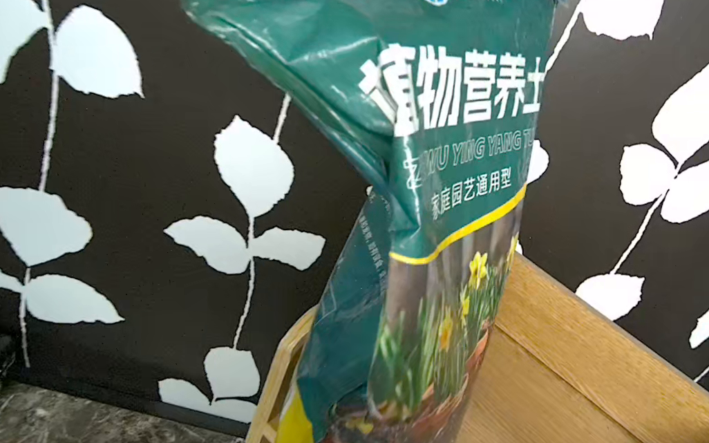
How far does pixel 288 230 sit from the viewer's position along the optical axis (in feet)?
1.76

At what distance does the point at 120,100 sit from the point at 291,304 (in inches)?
10.42

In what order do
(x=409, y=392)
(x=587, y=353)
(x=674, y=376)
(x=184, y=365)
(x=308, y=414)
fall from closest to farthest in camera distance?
(x=409, y=392)
(x=308, y=414)
(x=674, y=376)
(x=587, y=353)
(x=184, y=365)

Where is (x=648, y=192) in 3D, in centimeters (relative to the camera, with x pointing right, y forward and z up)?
(32.4, 46.0, 2.9)

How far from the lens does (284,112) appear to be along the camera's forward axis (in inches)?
18.70

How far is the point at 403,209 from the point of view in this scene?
0.18 meters

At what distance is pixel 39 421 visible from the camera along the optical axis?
0.62m

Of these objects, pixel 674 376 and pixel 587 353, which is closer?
pixel 674 376

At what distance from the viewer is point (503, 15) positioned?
0.756 ft

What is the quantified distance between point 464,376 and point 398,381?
0.08m

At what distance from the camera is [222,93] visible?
18.69 inches

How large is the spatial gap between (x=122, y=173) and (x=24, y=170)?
0.313ft

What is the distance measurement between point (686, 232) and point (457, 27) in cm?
44.6

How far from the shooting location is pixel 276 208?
52.6 cm

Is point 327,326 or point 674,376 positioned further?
point 674,376

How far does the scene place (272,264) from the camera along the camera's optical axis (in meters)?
0.56

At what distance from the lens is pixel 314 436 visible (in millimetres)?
226

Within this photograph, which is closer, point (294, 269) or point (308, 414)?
point (308, 414)

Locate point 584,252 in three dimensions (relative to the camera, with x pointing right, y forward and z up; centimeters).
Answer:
(27.0, 50.5, -3.5)

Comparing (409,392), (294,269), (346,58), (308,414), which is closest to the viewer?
(346,58)

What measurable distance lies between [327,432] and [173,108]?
14.48 inches

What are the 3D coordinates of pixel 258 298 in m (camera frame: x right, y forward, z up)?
(-0.108, 0.587, -0.084)

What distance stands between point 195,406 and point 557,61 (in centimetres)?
60.9
